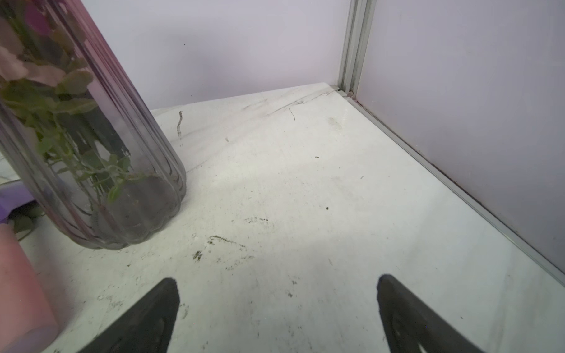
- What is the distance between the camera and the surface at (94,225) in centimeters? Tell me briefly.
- Looks like 14.8cm.
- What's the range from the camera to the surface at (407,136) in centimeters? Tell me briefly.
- Around 35.0cm.
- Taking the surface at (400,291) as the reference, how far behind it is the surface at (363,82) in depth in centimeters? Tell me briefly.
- My estimate is 34.0cm.
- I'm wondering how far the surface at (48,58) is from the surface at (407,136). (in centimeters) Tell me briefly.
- roughly 41.0cm
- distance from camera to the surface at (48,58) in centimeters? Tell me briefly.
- It's 10.1cm away.
